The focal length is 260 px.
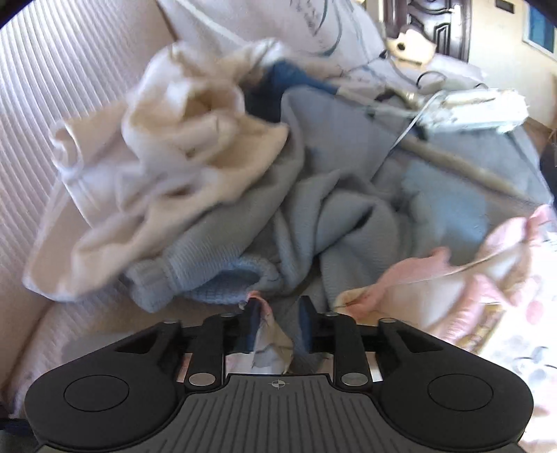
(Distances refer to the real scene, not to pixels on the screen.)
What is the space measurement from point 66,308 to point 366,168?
36.7cm

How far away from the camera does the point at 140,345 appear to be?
0.071 m

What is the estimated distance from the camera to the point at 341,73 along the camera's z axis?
0.629 metres

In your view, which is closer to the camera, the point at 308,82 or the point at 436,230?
the point at 436,230

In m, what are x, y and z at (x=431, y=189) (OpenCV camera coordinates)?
(0.136, -0.046, 0.201)

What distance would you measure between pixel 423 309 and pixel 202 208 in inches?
6.32

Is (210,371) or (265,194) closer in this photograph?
(210,371)

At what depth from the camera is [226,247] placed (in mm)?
175

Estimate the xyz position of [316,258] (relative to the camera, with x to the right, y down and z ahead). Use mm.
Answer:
(29, 14, 206)

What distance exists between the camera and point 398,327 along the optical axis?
8.2 centimetres

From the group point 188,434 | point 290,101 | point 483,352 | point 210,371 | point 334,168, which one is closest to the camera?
point 188,434

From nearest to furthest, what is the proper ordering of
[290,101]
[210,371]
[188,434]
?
[188,434], [210,371], [290,101]

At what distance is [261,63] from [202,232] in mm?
309

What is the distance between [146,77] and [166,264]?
204 millimetres

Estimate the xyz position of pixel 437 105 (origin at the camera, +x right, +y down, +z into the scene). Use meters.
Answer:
(0.217, -0.187, 0.273)

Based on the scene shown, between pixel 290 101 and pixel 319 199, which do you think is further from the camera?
pixel 290 101

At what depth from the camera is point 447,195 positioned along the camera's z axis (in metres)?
0.196

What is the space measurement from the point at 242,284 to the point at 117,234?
133mm

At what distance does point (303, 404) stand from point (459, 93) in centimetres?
40.7

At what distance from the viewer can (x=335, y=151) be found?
27.4 centimetres

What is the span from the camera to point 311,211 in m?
0.202

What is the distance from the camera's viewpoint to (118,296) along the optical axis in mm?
228

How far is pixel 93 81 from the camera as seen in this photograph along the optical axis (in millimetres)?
207
